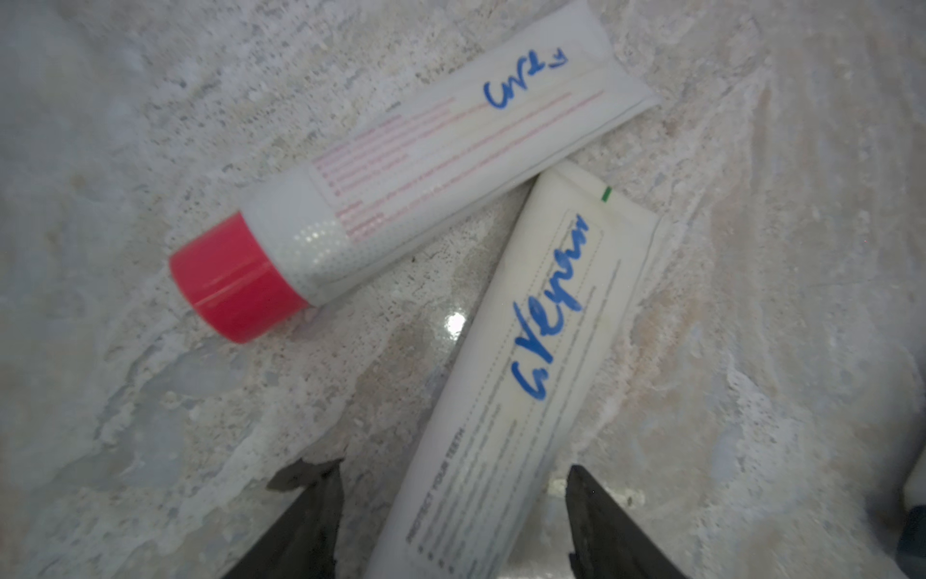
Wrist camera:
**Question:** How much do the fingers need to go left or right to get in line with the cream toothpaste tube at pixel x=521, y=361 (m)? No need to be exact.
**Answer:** right by 0.02

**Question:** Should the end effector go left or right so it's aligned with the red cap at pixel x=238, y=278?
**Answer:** left

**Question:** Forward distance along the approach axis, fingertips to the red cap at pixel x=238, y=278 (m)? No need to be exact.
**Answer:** 0.01

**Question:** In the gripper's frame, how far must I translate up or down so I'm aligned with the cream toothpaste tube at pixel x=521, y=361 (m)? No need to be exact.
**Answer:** up by 0.03

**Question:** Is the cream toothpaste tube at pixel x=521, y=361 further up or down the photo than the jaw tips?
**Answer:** up

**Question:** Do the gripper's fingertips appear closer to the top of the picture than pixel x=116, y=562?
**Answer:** yes

